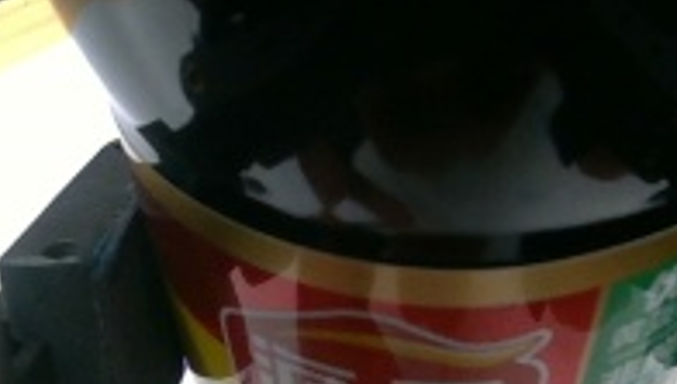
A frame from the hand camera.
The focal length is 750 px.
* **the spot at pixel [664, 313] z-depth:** 7.1 centimetres
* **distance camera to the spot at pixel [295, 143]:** 6.0 centimetres
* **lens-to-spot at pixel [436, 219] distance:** 6.0 centimetres
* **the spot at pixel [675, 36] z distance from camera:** 5.2 centimetres
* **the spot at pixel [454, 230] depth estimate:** 6.0 centimetres
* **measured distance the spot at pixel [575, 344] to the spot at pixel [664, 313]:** 1.1 centimetres
